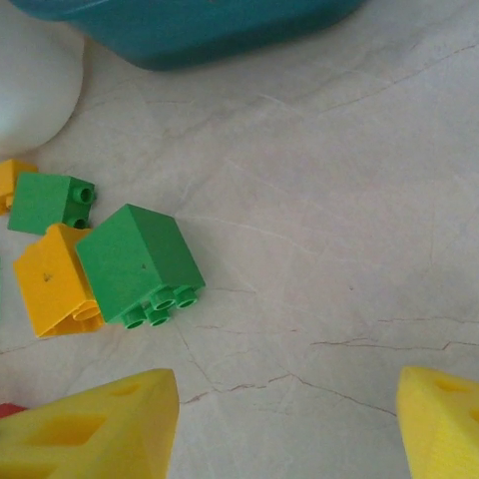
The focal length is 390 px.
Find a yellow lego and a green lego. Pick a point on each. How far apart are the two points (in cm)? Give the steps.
Yellow lego: pixel (61, 304), depth ≈ 16.3 cm
Green lego: pixel (139, 264), depth ≈ 15.2 cm
Gap in the image plane ≈ 4.1 cm
Depth gap = 16.3 − 15.2 = 1.1 cm
Straight-line distance = √(gap in the image plane² + depth gap²) = √(4.1² + 1.1²) = 4.2 cm
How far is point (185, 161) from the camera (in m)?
0.189
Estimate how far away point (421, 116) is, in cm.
15.2
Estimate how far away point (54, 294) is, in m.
0.165
